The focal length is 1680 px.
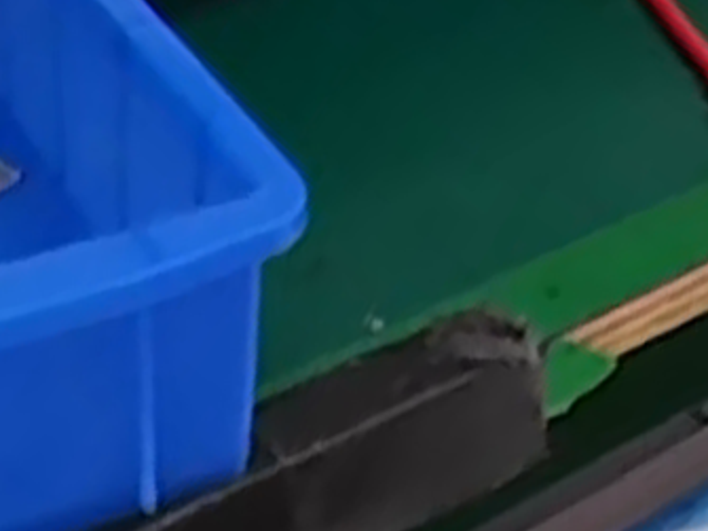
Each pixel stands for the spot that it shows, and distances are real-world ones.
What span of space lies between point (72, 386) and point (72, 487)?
0.065ft

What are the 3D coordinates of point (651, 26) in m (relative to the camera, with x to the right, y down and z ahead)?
(0.068, -0.055, 0.380)

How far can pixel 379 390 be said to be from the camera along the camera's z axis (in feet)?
0.914

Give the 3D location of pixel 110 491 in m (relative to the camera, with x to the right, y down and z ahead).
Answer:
(-0.035, 0.032, 0.245)

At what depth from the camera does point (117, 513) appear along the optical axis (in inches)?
9.72

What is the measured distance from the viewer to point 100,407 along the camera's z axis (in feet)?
0.770

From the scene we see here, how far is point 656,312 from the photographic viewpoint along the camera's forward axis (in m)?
0.306

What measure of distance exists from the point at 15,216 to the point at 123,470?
78 millimetres

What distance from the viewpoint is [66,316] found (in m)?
0.212

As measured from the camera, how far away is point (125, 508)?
9.73 inches

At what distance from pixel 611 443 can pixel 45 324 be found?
0.832 ft

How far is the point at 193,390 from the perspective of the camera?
0.241m

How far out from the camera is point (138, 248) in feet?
0.712

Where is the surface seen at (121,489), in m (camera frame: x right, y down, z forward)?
(-0.033, 0.032, 0.246)

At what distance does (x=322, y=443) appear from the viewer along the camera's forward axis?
0.872 ft
